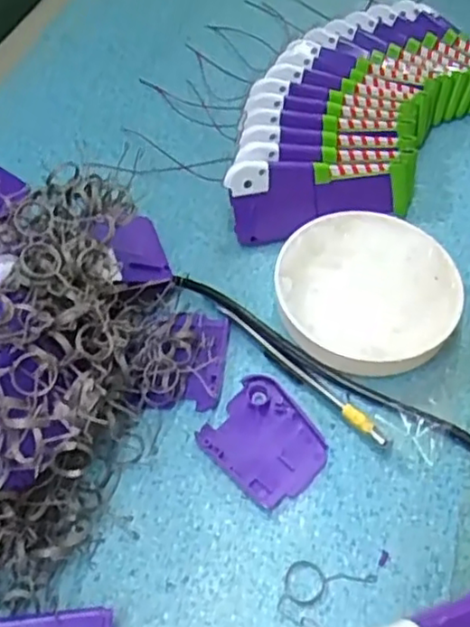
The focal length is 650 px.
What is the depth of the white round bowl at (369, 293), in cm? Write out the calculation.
Endpoints: (274, 291), (464, 292)
Real size: about 11.3 cm
Size in the image = sqrt((464 - 274)^2 + (292 - 291)^2) = 190 px
Distance from the camera = focal length * real size / size in the image = 650 * 11.3 / 190 = 38.7 cm
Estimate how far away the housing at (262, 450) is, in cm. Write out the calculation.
Endpoints: (229, 404), (309, 486)
Real size: about 6.0 cm
Size in the image = sqrt((309 - 229)^2 + (486 - 404)^2) = 115 px
Distance from the camera = focal length * real size / size in the image = 650 * 6.0 / 115 = 33.9 cm
